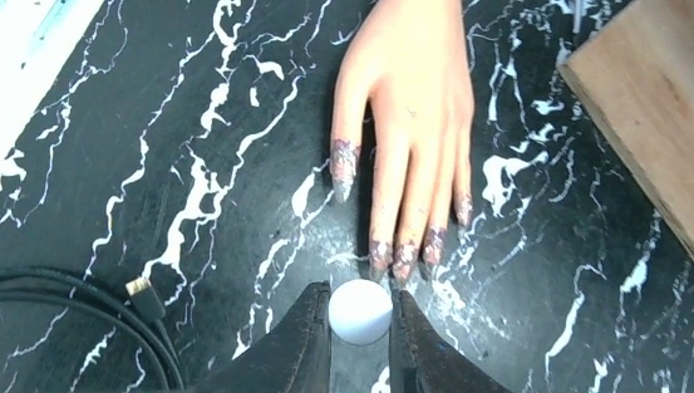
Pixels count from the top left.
Operator: Estimate the camera's range to the surface at 74,3. Measure in centimeters.
Robot: 31.0
Operator: Estimate the camera's range to the surface at 201,234. Measure in centimeters.
Robot: 31.0
Operator: Estimate the camera's range to the surface at 187,145. Measure in centimeters.
Robot: 31.4
Operator: Estimate the camera's range to the surface at 172,83. Measure in centimeters.
Robot: 31.6
Operator: Estimate the camera's range to the surface at 392,176. Measure in centimeters.
Robot: 30.9
